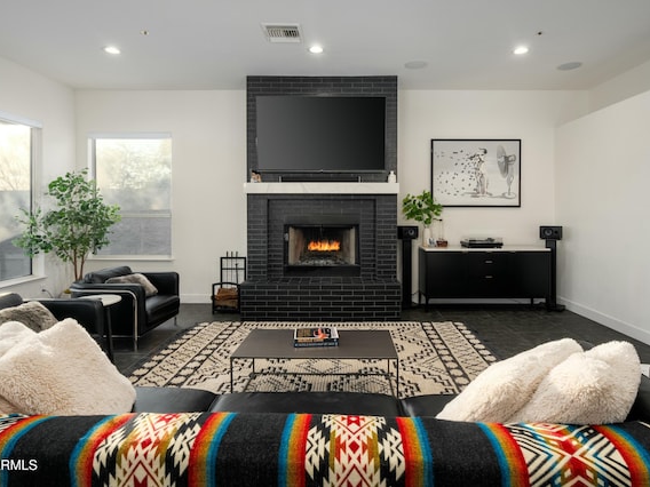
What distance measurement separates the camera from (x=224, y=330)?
173 inches

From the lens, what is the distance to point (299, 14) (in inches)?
139

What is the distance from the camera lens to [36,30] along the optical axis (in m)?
3.81

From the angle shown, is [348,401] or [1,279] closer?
[348,401]

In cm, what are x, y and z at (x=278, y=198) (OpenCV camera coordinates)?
(-56, -54, 524)

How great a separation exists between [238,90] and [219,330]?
309 cm

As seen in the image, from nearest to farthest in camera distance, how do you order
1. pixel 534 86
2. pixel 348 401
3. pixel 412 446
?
pixel 412 446, pixel 348 401, pixel 534 86

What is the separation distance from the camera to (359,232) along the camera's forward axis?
5.36 m

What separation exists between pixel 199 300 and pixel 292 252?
144 cm

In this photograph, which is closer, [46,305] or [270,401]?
[270,401]

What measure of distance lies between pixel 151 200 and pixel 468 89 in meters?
4.36

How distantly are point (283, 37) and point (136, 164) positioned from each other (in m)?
2.87

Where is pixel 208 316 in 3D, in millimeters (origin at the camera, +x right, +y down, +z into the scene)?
(-1350, 844, 5063)

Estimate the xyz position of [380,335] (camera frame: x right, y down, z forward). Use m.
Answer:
(0.38, 0.64, 3.01)

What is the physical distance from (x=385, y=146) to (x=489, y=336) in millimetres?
2444

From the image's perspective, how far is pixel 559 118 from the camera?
18.5ft

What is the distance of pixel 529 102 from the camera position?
5.62 metres

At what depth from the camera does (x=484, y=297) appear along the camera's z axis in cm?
530

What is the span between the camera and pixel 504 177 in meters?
5.65

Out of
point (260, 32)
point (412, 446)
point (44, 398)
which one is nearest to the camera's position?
point (412, 446)

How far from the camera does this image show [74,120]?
18.5 feet

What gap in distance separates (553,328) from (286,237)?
3.10m

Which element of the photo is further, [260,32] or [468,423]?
[260,32]
